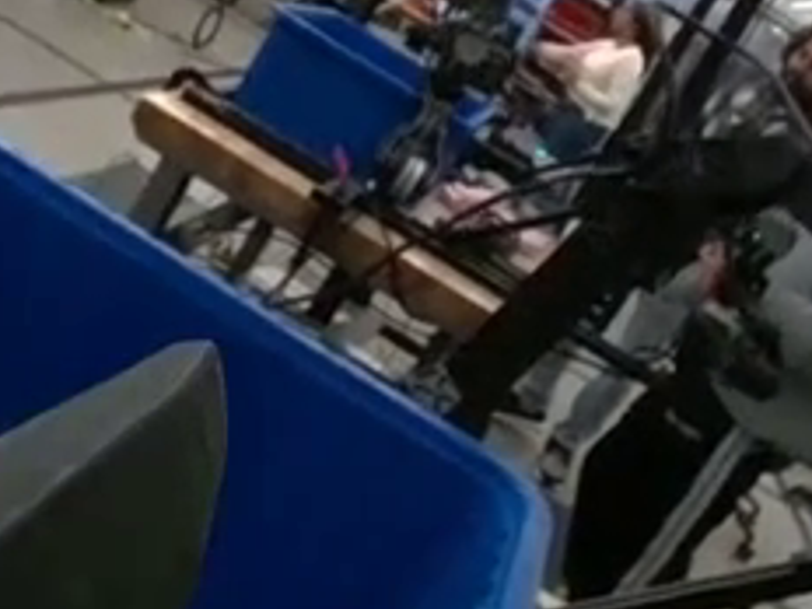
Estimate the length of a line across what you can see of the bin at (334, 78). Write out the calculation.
Physical size ~ 33.8 cm
Opposite edges: (262, 43), (396, 127)
Apparent size = sqrt((396 - 262)**2 + (127 - 43)**2) = 158 px
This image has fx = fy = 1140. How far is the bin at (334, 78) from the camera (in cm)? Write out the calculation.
Depth = focal length * physical size / apparent size = 1140 * 33.8 / 158 = 243.9 cm
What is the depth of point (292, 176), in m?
2.155
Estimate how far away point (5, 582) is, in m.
0.067
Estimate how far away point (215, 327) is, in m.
0.700
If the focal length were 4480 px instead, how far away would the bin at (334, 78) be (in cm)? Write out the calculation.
Depth = focal length * physical size / apparent size = 4480 * 33.8 / 158 = 958.4 cm
